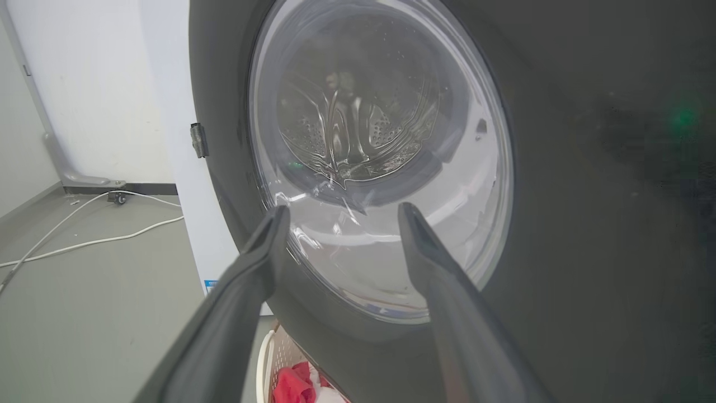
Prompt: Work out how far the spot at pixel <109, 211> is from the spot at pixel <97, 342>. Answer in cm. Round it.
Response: About 56 centimetres.

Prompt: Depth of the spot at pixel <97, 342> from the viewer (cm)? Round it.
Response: About 56 centimetres.

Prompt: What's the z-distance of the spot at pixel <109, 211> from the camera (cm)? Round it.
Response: About 95 centimetres.

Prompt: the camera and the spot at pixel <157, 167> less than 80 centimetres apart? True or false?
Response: False.

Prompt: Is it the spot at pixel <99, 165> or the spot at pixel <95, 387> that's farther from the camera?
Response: The spot at pixel <99, 165>.

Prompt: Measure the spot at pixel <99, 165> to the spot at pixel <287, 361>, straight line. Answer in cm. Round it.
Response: About 102 centimetres.

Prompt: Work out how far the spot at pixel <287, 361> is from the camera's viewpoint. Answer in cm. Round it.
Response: About 49 centimetres.

